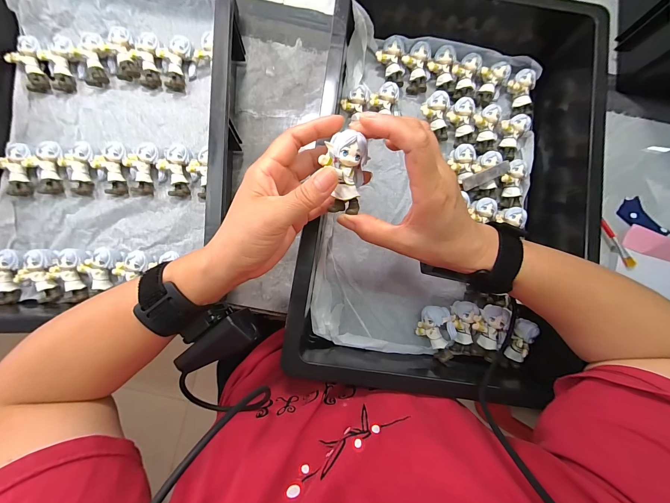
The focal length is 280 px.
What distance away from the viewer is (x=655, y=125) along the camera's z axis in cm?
37.4

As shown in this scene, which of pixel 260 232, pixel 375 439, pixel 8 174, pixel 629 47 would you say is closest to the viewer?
pixel 260 232

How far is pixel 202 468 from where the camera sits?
0.231 m

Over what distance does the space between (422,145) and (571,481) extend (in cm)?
23.5

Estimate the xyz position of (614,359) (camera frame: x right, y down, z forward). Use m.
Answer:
(0.232, 0.089, 0.234)

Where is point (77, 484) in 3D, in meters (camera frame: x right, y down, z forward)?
(-0.166, 0.151, 0.182)

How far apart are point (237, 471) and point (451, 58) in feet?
1.649

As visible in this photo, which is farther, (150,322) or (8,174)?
(8,174)

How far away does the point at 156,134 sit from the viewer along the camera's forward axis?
364 mm

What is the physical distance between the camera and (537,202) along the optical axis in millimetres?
370

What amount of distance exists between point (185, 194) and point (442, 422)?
0.370 metres

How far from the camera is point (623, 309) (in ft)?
0.727

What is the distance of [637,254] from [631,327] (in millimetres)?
198

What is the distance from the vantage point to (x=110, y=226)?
0.355 metres

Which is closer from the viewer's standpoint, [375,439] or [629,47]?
[375,439]

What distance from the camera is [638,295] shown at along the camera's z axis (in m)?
0.223

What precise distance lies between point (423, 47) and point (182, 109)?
0.325 meters

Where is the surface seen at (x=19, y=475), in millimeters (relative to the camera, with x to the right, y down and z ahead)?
(-197, 140, 176)

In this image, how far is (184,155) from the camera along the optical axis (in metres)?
0.340

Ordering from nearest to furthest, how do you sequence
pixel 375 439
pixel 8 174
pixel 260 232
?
pixel 260 232
pixel 375 439
pixel 8 174

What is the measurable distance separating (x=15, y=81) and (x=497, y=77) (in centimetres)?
61.3

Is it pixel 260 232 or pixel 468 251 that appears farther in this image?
pixel 468 251

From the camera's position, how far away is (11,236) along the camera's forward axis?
35.3cm
